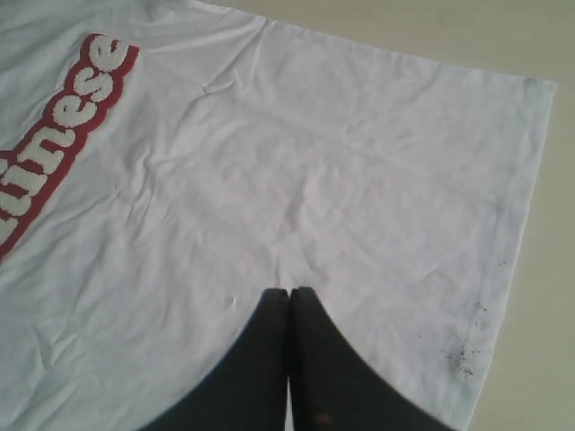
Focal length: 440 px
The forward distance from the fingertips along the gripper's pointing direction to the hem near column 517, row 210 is 23.6 cm.
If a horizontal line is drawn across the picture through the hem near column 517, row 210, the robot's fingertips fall below it.
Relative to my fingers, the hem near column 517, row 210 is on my right.
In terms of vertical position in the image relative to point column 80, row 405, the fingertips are further up.
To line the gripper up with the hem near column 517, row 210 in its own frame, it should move 19.0 cm right and 6.4 cm down.
